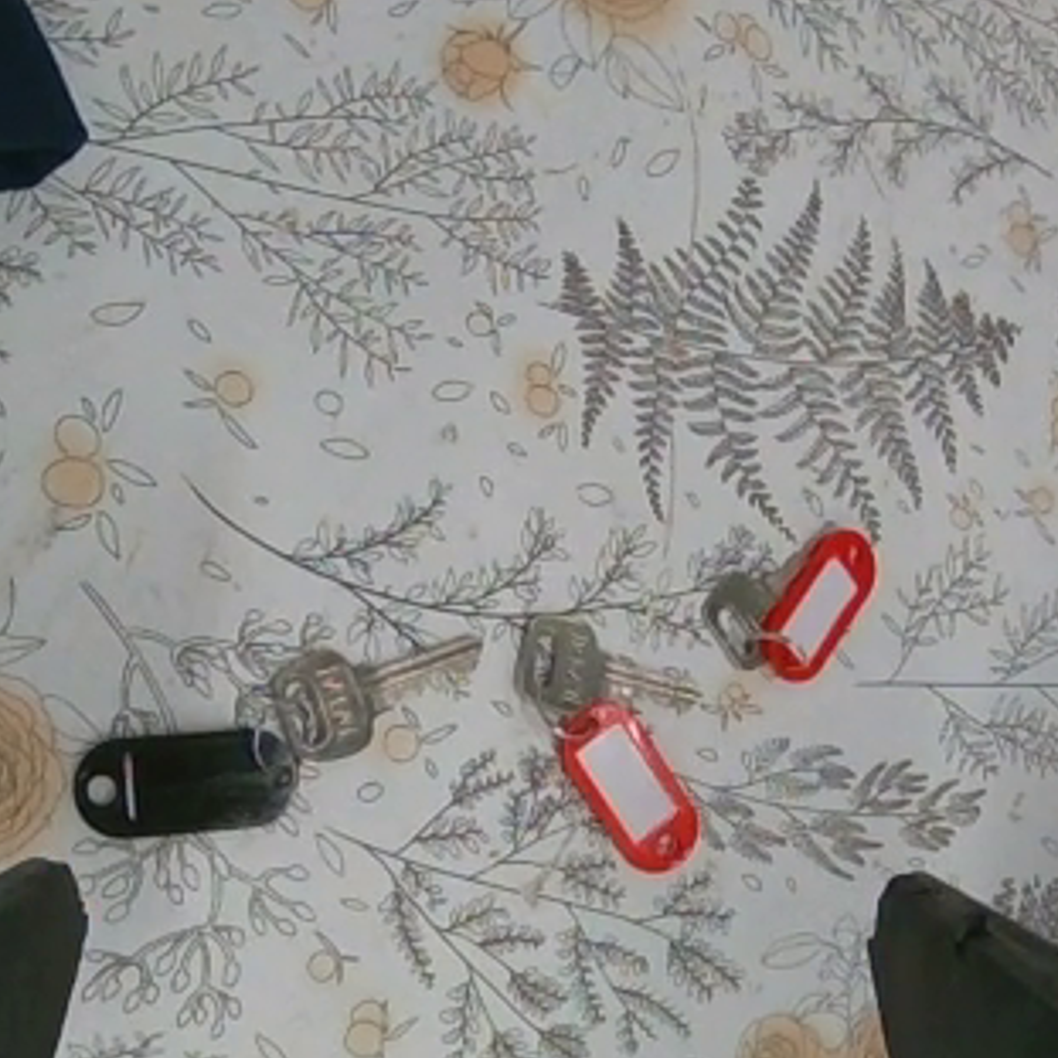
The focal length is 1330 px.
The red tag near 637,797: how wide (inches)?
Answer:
0.8 inches.
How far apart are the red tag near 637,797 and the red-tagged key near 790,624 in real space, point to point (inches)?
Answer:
2.6 inches.
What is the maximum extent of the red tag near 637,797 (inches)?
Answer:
1.8 inches.
